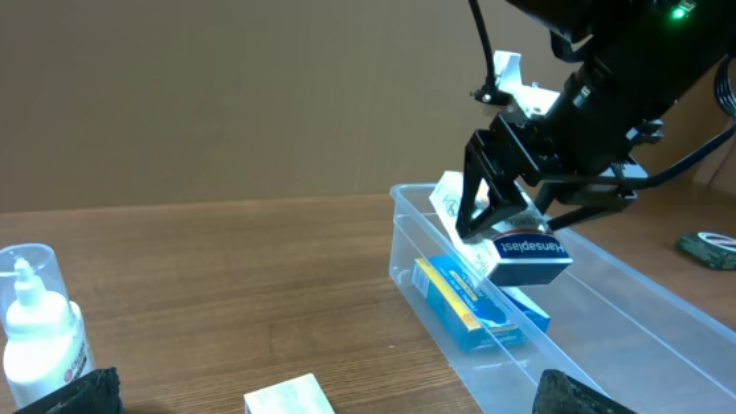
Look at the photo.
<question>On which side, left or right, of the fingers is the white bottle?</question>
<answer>Hmm, left.</answer>
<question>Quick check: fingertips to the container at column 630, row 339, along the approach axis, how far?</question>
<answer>I'd say 18.8 cm.</answer>
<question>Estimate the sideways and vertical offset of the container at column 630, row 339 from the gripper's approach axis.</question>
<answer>Shift 22.9 cm to the right and 13.9 cm down.</answer>
